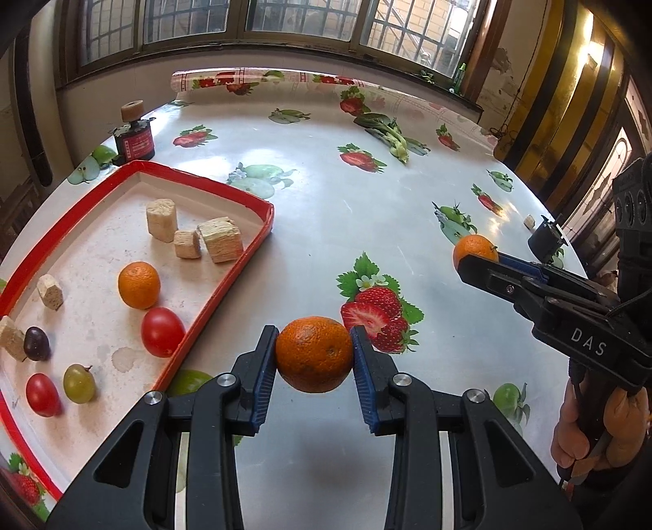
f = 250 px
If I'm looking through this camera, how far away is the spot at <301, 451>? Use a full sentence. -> The camera is separated from the spot at <301, 451> by 125 millimeters.
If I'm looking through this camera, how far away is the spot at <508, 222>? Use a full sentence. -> The camera is separated from the spot at <508, 222> by 358 millimeters.
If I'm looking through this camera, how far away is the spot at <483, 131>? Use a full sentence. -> The camera is separated from the spot at <483, 131> by 523 millimeters.
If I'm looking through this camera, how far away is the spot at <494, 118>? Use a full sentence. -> The camera is separated from the spot at <494, 118> by 975 millimeters.
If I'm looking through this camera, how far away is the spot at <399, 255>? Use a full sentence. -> The camera is separated from the spot at <399, 255> by 242 millimeters.
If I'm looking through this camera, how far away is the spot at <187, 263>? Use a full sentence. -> The camera is separated from the spot at <187, 263> by 191 millimeters.
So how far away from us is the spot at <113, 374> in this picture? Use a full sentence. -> The camera's distance to the spot at <113, 374> comes out to 123 millimeters.
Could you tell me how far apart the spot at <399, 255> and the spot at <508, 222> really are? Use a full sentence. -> A string stretched from the spot at <399, 255> to the spot at <508, 222> would measure 309 millimeters.
